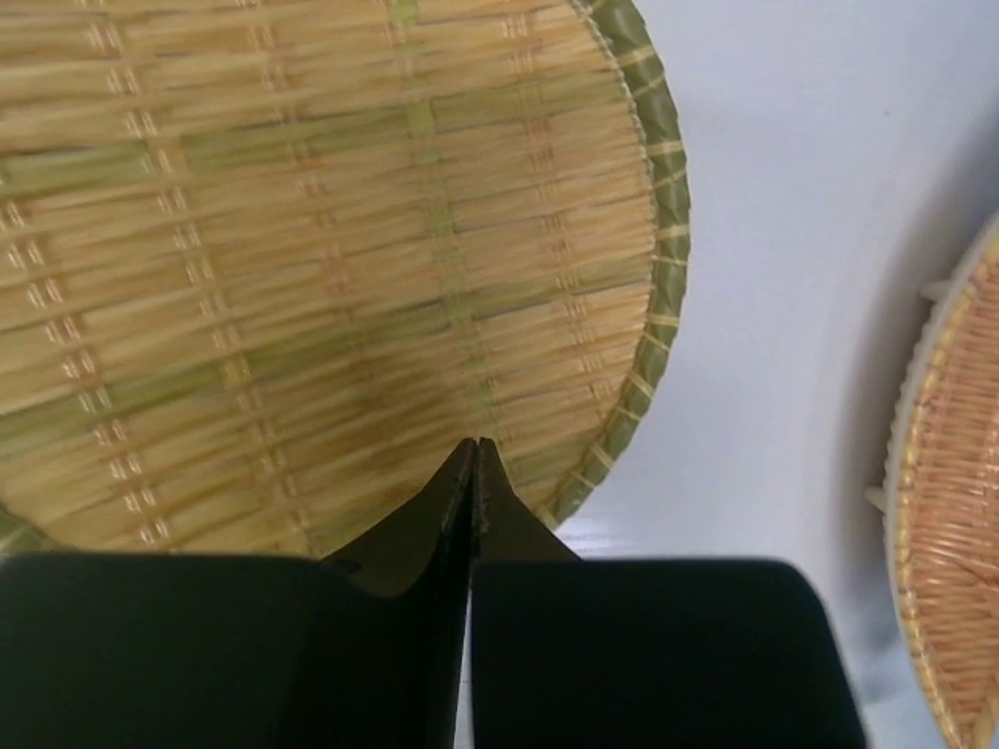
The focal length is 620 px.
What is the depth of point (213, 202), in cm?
12.7
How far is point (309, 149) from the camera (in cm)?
13.3
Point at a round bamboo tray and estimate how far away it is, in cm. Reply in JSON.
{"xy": [938, 498], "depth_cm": 22.6}
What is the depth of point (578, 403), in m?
0.16
